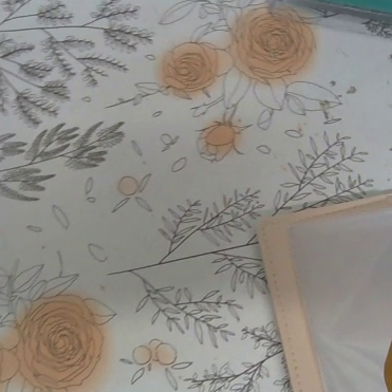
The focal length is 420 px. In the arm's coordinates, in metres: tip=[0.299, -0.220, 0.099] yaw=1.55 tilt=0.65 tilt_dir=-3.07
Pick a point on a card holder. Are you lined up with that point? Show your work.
Card holder: pixel (388, 306)
Going straight down, the gripper lands at: (196, 322)
Gap right in the image ≈ 0.082 m
Gap up in the image ≈ 0.005 m
Image right, in the arm's axes = (cos(yaw), sin(yaw)) = (cos(1.55), sin(1.55)) = (0.021, 1.000)
Image up, in the arm's axes = (-sin(yaw), cos(yaw)) = (-1.000, 0.021)
Move = gap right · image right + gap up · image up = 0.082 · (0.021, 1.000) + 0.005 · (-1.000, 0.021) = (-0.003, 0.082) m
New position = tip + move = (0.299, -0.220) + (-0.003, 0.082) = (0.296, -0.138) m
Length of the move = √((-0.003)² + 0.082²) = 0.082 m
Lined up (within 0.02 m)? 0.082 ≥ 0.02, so no
